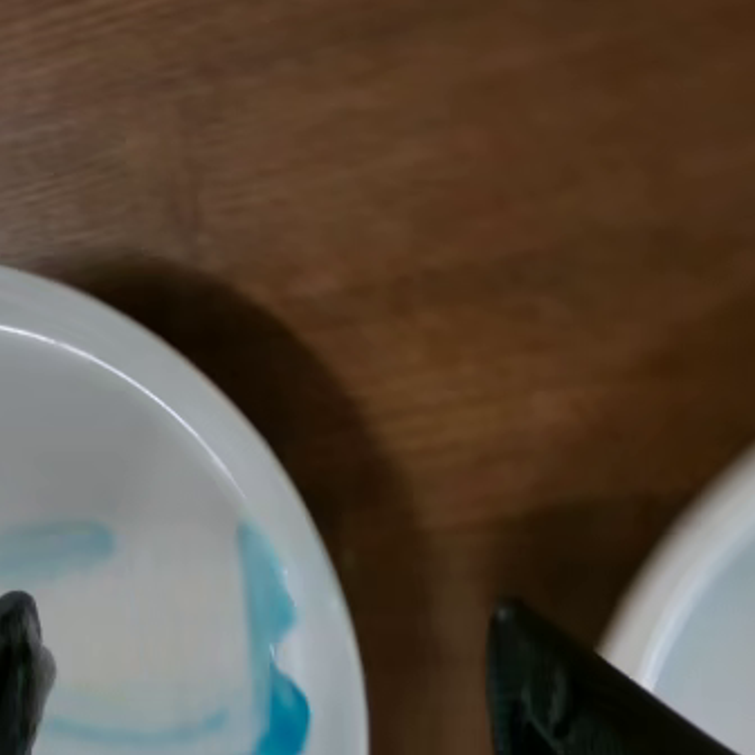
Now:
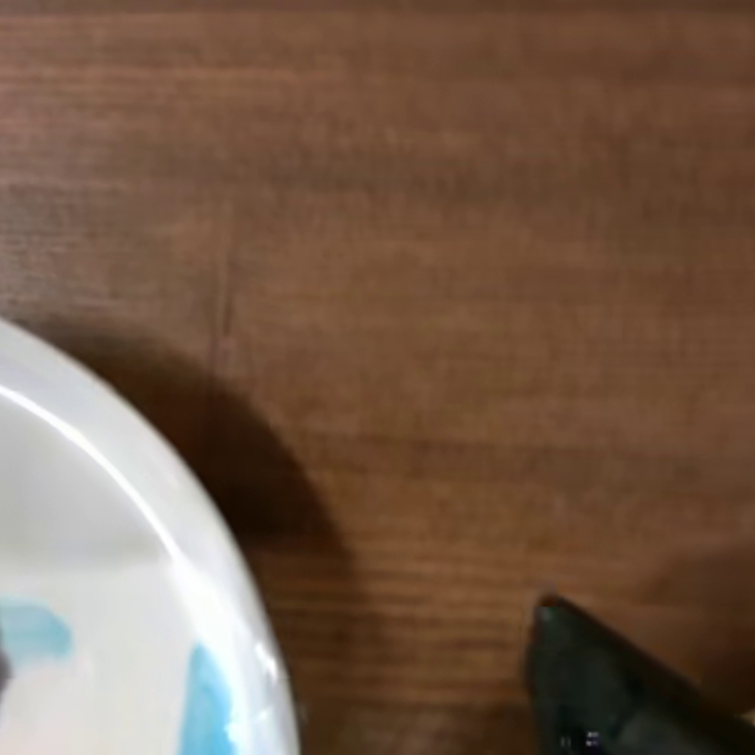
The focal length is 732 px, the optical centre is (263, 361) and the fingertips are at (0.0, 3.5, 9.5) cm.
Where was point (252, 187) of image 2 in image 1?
[189, 86]
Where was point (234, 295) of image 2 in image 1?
[197, 192]
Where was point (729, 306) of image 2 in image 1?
[675, 61]
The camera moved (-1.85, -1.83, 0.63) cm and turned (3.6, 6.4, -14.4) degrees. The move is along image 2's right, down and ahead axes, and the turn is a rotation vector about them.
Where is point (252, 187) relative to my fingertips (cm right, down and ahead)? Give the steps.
Match in image 1: (189, 86)
Lens distortion: small
Without the rotation = (189, 86) rotated by (-3.6, -6.4, 14.4) degrees = (173, 114)
Parallax in x = 173 − 252 = -79 px
Pixels from centre = 173 − 263 = -90 px
Depth = (focal length × move right − pixels from centre × move ahead) / parallax = (732 × (-1.85) − (-90) × 0.63) / (-79) = (-1354.2 − (-56.7)) / (-79) = -1297.5 / (-79) = 16.4 cm
Right of the camera = (x − centre x) × depth / focal length = (252 − 263) × 16.4 / 732 = -0.2 cm
Down from the camera = (y − centre y) × depth / focal length = (187 − 361) × 16.4 / 732 = -3.9 cm
Offset = (right, down, depth) − fingertips = (-0.2, -3.9, 16.4) − (0.0, 3.5, 9.5) = (-0.2, -7.4, 6.9) cm
Would the fingertips close on that exact spot? no
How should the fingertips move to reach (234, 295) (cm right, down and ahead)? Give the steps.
Match in image 1: (197, 192)
Lens distortion: small
Without the rotation = (197, 192) rotated by (-3.6, -6.4, 14.4) degrees = (154, 216)
Parallax in x = 154 − 234 = -80 px
Pixels from centre = 154 − 263 = -109 px
Depth = (focal length × move right − pixels from centre × move ahead) / parallax = (732 × (-1.85) − (-109) × 0.63) / (-80) = (-1354.2 − (-68.67)) / (-80) = -1285.53 / (-80) = 16.1 cm
Right of the camera = (x − centre x) × depth / focal length = (234 − 263) × 16.1 / 732 = -0.6 cm
Down from the camera = (y − centre y) × depth / focal length = (295 − 361) × 16.1 / 732 = -1.5 cm
Offset = (right, down, depth) − fingertips = (-0.6, -1.5, 16.1) − (0.0, 3.5, 9.5) = (-0.6, -5.0, 6.6) cm
Would the fingertips close on that exact spot? no
